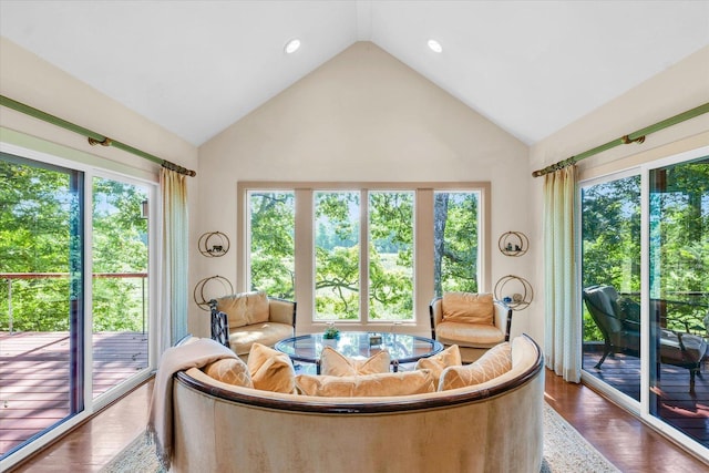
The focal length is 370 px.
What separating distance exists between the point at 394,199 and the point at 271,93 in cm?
214

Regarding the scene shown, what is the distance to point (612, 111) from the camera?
10.7 ft

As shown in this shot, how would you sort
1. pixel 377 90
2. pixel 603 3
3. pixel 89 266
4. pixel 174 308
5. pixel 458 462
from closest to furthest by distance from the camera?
1. pixel 458 462
2. pixel 603 3
3. pixel 89 266
4. pixel 174 308
5. pixel 377 90

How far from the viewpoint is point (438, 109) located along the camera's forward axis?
16.0ft

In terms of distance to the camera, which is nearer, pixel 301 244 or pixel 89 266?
pixel 89 266

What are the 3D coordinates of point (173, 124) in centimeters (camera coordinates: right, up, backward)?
(-204, 126, -411)

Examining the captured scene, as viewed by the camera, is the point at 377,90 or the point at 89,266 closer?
the point at 89,266

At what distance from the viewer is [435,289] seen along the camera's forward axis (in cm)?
497

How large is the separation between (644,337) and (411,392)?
2479mm

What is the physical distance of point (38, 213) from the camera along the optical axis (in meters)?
2.62

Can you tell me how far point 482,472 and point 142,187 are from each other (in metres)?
3.94

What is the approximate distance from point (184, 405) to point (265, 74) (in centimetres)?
371

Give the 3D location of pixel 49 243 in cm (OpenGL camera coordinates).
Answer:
(-227, -5, -271)

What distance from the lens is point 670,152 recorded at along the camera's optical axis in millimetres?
2637

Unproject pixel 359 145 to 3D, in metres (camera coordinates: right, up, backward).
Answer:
(0.07, 1.22, -4.89)

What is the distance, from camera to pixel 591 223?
12.2ft

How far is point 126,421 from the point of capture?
296 cm

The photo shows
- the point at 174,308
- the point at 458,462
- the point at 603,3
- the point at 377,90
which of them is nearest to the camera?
the point at 458,462

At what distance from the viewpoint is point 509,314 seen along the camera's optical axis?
3.95 meters

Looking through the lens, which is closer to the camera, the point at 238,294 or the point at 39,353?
the point at 39,353

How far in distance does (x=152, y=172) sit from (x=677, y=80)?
4.63m

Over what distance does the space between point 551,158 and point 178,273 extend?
4.54m

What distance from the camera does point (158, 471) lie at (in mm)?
2334
